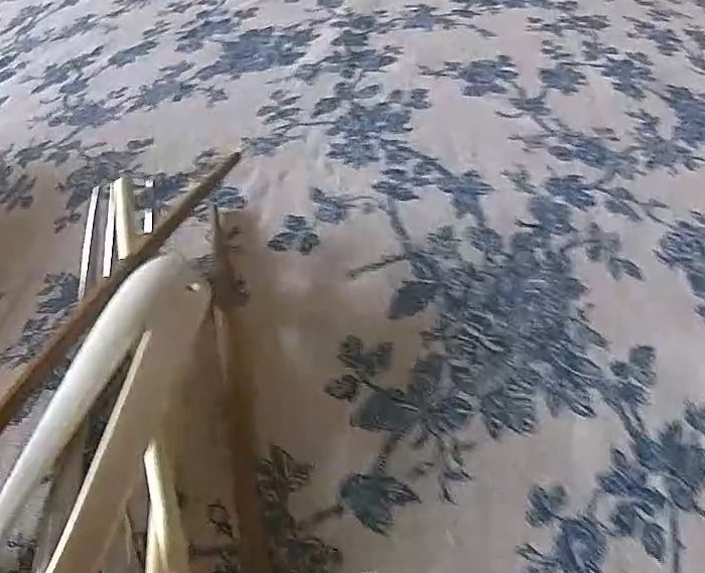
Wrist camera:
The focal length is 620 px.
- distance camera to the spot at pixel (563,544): 129 mm.
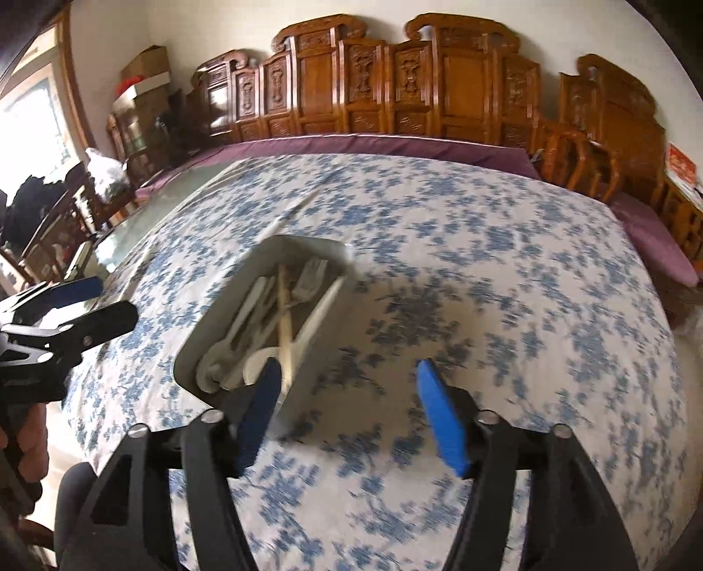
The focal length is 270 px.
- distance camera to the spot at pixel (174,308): 330 mm.
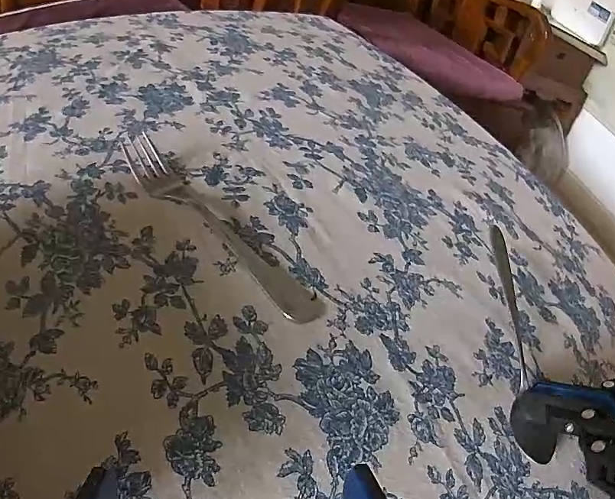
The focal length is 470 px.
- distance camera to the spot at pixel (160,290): 238 mm.
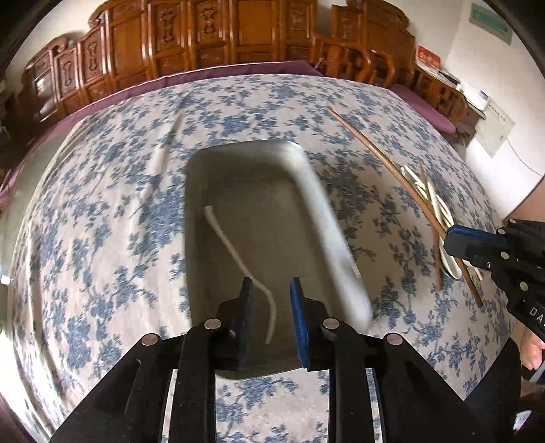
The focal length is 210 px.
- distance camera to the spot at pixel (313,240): 214 mm.
